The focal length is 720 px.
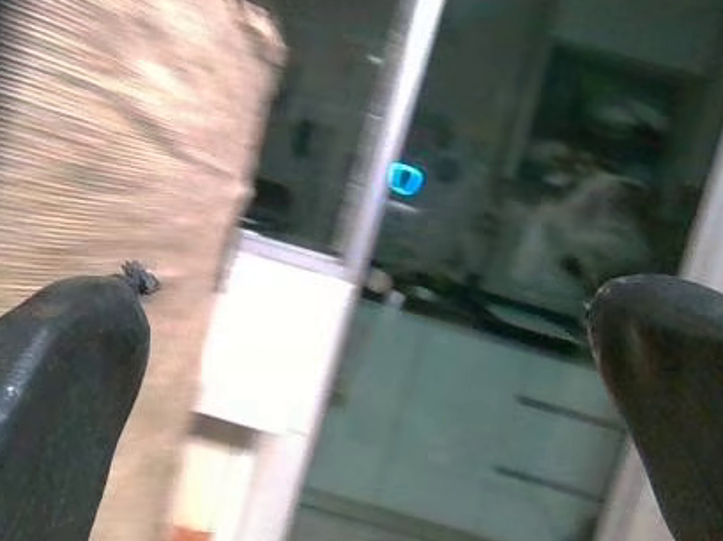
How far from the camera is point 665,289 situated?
8.8cm

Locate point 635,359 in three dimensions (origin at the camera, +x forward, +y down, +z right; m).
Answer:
(0.092, 0.011, 0.034)

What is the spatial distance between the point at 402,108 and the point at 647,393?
1.07m

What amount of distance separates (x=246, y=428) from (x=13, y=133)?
1.926 feet

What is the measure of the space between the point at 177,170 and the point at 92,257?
0.07 metres

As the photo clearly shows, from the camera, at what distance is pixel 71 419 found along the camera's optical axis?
0.08m

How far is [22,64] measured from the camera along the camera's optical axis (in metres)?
0.19

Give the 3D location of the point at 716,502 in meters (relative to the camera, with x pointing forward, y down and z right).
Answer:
(0.077, 0.024, 0.036)

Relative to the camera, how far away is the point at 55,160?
0.21 meters

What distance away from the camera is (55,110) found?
7.94 inches

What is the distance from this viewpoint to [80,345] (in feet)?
0.25

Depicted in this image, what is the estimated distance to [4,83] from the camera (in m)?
0.18

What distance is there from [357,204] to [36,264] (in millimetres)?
943

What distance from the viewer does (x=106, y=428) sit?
0.288 ft

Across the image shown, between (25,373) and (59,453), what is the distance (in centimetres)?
1.1

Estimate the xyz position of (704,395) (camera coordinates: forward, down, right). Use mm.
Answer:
(79, 13, 36)

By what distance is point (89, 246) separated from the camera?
245 millimetres
